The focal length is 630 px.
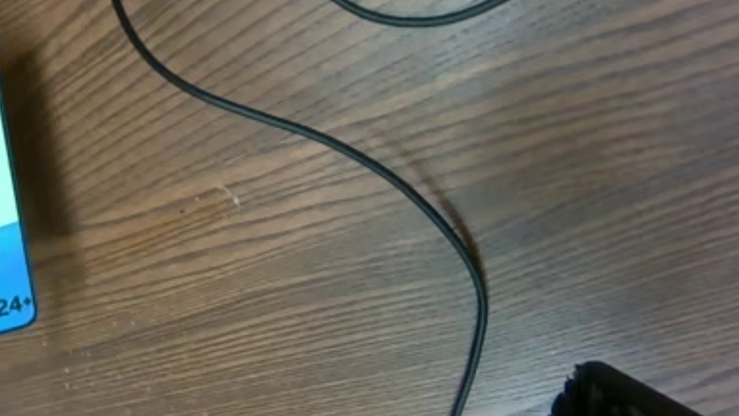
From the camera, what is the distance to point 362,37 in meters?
0.30

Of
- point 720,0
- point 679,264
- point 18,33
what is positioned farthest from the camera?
point 18,33

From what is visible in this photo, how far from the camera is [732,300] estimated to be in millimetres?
301

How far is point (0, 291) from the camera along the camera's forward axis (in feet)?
1.00

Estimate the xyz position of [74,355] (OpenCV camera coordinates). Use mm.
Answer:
(-187, 94, 380)

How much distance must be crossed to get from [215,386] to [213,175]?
0.12m

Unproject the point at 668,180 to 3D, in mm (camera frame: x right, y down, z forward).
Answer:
(127, -13, 294)

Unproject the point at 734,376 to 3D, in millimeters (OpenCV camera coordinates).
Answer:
(157, 72, 309)

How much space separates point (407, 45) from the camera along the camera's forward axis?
0.30 meters

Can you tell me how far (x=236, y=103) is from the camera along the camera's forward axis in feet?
1.05

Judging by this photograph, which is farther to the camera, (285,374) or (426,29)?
(285,374)

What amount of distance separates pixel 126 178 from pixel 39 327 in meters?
0.12

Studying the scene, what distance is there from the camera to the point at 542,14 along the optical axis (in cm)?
28.6

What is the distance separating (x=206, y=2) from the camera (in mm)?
313

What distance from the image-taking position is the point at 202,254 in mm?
346

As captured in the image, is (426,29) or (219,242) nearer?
(426,29)

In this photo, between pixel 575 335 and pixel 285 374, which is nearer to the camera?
pixel 575 335

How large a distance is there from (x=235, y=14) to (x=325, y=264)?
0.14 meters

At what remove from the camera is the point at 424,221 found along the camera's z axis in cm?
31.8

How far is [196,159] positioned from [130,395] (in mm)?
159

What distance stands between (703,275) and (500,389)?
10.5 cm

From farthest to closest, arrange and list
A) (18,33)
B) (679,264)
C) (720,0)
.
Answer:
(18,33), (679,264), (720,0)

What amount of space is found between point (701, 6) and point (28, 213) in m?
0.37
